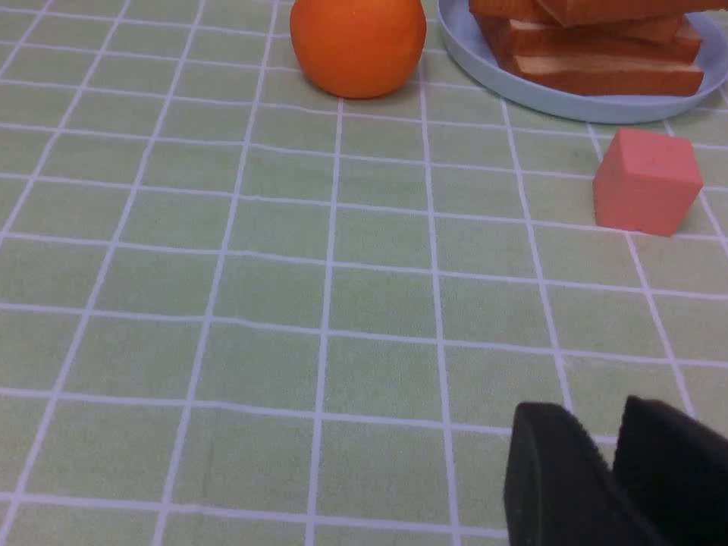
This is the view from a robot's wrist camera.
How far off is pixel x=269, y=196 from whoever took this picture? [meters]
It's roughly 0.326 meters from the lens.

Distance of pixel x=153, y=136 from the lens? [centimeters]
It's about 34.8 centimeters away.

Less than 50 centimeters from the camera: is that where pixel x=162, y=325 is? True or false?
true

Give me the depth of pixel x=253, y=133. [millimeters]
Close to 359 millimeters.

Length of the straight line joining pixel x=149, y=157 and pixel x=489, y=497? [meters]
Just about 0.225 meters.

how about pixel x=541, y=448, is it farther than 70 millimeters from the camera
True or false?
true

